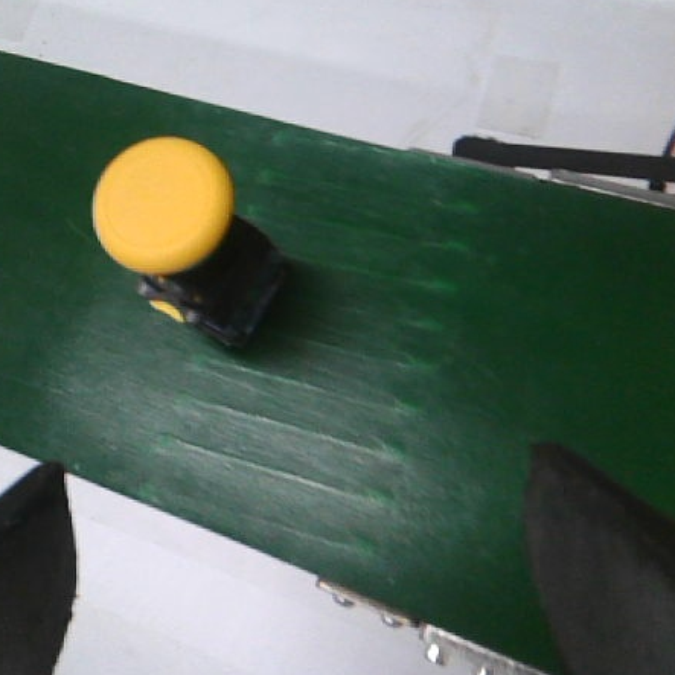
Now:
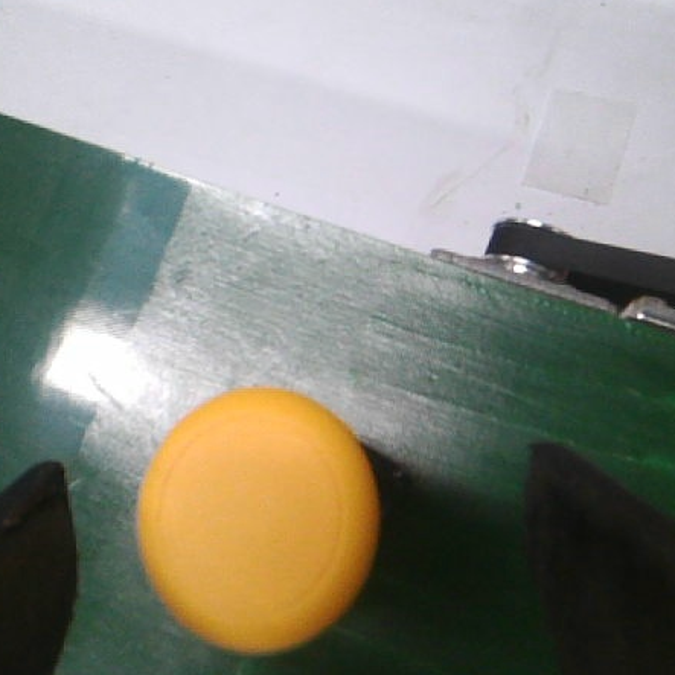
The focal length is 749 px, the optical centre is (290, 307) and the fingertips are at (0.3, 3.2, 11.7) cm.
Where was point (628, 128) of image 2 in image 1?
[554, 81]
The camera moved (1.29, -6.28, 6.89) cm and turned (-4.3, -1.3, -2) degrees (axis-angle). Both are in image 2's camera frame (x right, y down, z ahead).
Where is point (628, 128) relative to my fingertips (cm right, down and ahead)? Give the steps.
Match in image 1: (554, 81)
Lens distortion: small
Corrected for the turn = (554, 81) rotated by (4.3, 1.3, 2) degrees = (589, 26)
Parallax in y = 26 - 128 = -102 px
Pixels from centre = 26 - 307 = -281 px
Depth = (focal length × move down - pixels from centre × move ahead) / parallax = (749 × (-6.28) - (-281) × 6.89) / (-102) = (-4703.72 - (-1936.09)) / (-102) = -2767.63 / (-102) = 27.1 cm
Right of the camera ≈ 12.1 cm
Down from the camera ≈ -6.4 cm
From the fingertips = (right, down, depth) - fingertips = (12.1, -6.4, 27.1) - (0.3, 3.2, 11.7) = (11.8, -9.6, 15.4) cm
Is that point where the fingertips would close? no
